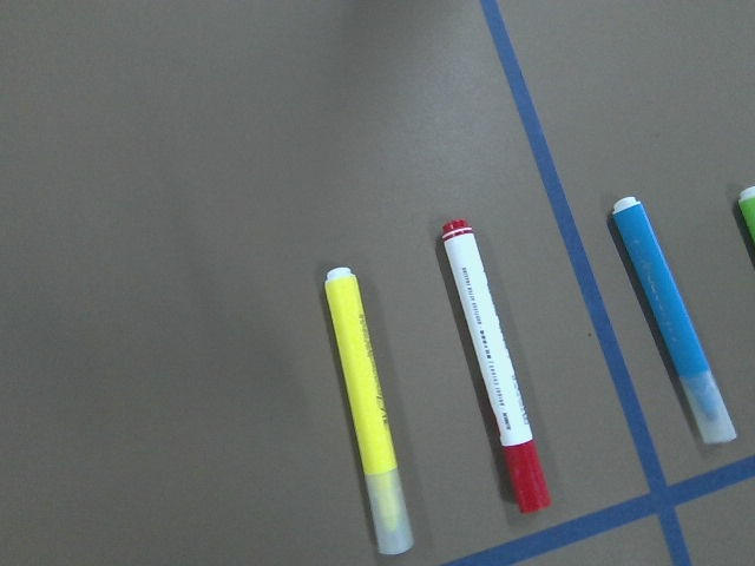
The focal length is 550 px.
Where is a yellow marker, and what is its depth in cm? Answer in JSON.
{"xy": [342, 288], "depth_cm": 24.9}
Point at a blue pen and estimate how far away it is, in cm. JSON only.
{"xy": [645, 254], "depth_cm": 26.9}
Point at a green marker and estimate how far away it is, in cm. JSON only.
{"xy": [748, 195], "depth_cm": 29.3}
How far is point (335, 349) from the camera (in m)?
0.254
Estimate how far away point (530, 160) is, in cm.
28.5
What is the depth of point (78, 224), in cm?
25.2
